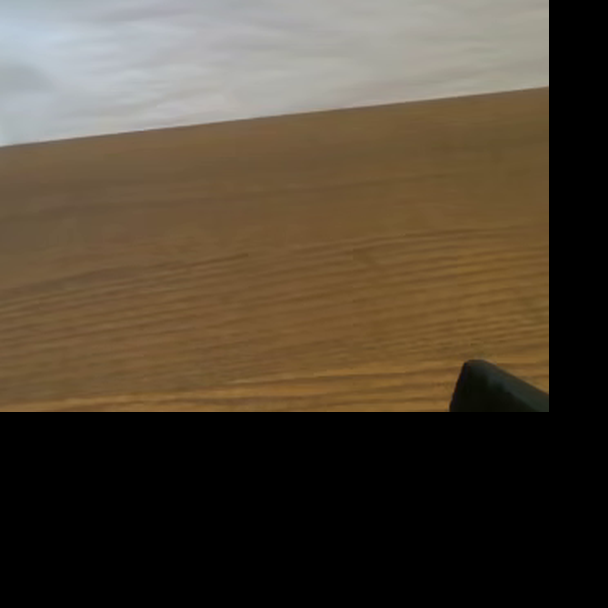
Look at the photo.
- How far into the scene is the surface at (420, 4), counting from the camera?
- 0.609 m
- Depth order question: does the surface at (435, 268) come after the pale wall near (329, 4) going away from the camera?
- No
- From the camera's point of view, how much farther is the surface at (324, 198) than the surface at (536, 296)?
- 0.109 m
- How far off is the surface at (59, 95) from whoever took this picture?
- 0.581 m
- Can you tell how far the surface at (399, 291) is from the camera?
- 0.380 m
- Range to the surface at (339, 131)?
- 0.602 m
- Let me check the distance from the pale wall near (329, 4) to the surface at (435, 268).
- 0.325 m
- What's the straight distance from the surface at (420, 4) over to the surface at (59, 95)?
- 0.408 m
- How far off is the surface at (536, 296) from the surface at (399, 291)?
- 0.086 m
